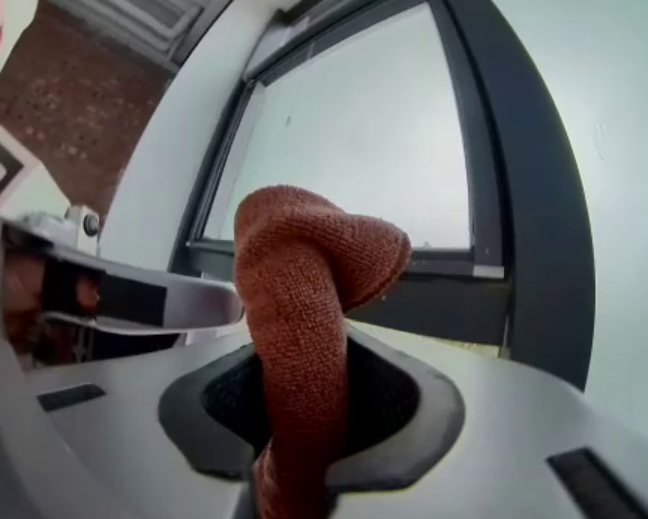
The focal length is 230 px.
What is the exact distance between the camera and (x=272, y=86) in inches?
31.91

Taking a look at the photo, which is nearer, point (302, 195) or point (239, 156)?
point (302, 195)

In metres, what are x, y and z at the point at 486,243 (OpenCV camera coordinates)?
(0.182, -0.010, 0.226)

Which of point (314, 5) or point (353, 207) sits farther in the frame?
point (314, 5)

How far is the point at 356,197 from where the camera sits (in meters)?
0.440

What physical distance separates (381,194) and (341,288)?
356 millimetres

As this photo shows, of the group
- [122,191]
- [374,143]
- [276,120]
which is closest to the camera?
[374,143]

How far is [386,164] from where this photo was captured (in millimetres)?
411

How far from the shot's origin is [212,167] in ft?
2.520

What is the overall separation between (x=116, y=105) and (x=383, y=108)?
2102 millimetres

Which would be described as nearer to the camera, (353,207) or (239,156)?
(353,207)

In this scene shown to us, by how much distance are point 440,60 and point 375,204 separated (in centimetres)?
38.0

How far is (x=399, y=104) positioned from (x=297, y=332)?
52.4 centimetres

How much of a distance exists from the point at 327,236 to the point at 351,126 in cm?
51.2

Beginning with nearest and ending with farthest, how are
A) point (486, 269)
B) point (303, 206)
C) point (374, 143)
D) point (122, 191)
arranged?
point (303, 206), point (486, 269), point (374, 143), point (122, 191)

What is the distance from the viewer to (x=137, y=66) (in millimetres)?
1147

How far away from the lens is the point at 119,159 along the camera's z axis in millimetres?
1266

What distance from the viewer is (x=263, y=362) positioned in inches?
3.01

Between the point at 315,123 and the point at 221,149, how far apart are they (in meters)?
0.440

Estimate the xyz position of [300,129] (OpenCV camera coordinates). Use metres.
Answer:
(-0.071, -0.390, 0.609)

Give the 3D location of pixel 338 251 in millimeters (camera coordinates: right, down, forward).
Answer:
(5, -3, 85)

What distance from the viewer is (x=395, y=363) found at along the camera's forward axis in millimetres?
71

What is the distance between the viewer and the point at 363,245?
3.48 inches
